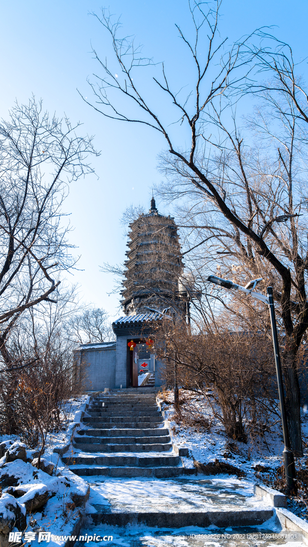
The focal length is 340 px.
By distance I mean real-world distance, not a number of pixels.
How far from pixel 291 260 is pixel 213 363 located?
112 inches

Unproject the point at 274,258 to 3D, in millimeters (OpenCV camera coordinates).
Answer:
(2410, -294, 6758)

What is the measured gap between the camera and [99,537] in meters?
3.78

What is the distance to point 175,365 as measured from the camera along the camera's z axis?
27.7 feet

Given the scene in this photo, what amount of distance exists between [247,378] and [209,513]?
3392mm

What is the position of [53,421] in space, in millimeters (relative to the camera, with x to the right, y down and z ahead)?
(-2243, 3308, 7566)

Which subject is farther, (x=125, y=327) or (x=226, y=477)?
(x=125, y=327)

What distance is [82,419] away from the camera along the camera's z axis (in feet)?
29.2

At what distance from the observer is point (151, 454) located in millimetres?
6785

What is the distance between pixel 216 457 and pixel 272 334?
2856 mm

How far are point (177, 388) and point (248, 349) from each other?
2.41 m

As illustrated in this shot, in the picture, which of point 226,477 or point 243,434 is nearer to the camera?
point 226,477

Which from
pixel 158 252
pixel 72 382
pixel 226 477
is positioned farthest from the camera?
pixel 158 252

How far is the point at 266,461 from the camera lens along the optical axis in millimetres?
6547

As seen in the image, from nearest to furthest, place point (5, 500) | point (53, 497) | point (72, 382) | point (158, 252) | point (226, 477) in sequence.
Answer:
point (5, 500) < point (53, 497) < point (226, 477) < point (72, 382) < point (158, 252)

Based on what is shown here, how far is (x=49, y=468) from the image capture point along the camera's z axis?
443 centimetres

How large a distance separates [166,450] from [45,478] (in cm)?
375

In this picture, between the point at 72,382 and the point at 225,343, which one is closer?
the point at 225,343

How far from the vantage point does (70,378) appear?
386 inches

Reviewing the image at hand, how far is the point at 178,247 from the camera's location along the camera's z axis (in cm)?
1304

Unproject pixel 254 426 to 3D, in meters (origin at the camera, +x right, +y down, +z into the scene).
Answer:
(2.17, 3.30, 7.30)

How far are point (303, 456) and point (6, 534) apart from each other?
5929mm

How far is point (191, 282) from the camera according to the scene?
1102 centimetres
